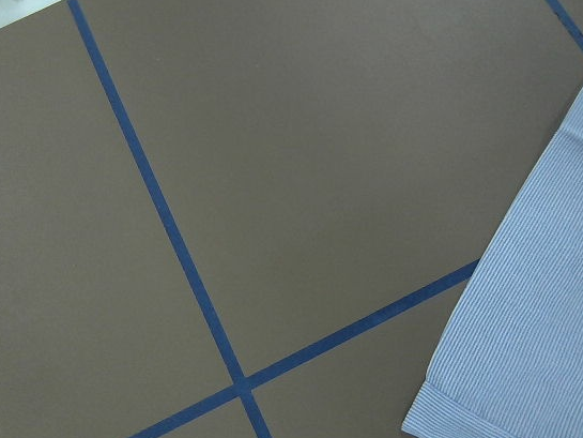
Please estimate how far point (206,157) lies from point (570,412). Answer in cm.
34.9 cm
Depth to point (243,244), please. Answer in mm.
414 mm
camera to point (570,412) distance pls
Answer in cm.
37.2 cm
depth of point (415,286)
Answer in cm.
40.1 cm
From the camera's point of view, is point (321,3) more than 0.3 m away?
yes
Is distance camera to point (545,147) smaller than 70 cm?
yes
